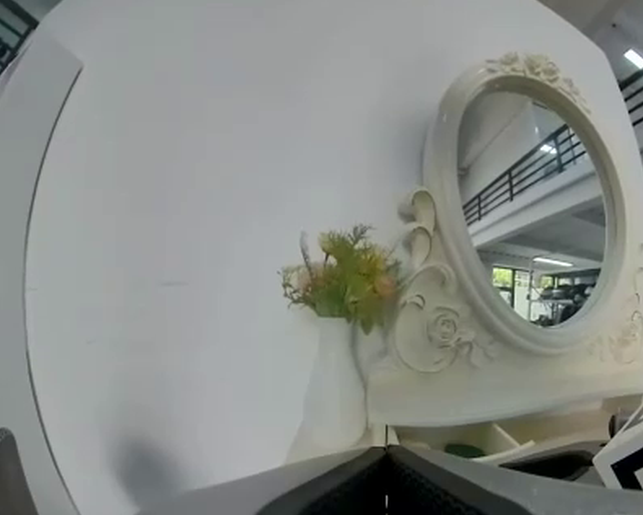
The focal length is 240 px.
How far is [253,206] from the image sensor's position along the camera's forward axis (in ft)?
1.515

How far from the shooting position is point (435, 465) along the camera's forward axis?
0.060 metres

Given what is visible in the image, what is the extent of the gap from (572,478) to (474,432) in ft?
0.564

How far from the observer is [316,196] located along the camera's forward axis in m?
0.442

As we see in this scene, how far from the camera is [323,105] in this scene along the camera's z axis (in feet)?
1.534

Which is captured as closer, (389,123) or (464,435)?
(464,435)

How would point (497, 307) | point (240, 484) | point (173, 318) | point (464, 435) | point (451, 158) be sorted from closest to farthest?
point (240, 484) → point (464, 435) → point (497, 307) → point (451, 158) → point (173, 318)

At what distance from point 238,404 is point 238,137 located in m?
0.510

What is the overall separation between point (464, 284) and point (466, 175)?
0.213m

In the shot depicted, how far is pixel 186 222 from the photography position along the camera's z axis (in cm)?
49.0

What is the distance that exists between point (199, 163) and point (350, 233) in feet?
1.200

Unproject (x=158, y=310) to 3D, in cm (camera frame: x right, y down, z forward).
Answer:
(-33.8, 9.2, 48.3)

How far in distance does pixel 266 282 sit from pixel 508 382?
47.2 centimetres

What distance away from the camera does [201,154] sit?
0.503 metres

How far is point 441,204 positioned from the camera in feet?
1.238

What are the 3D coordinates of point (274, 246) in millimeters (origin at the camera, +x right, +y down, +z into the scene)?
(-81, -19, 444)

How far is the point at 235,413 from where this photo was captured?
427 mm

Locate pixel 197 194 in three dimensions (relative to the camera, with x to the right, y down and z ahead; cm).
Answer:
(-24.2, -12.6, 49.1)

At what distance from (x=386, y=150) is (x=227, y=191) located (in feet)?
0.974

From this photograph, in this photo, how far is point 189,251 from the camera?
48.1 cm

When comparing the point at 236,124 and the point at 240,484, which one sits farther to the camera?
the point at 236,124

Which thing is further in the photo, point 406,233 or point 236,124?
point 236,124

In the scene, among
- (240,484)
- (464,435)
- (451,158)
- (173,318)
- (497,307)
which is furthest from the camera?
(173,318)
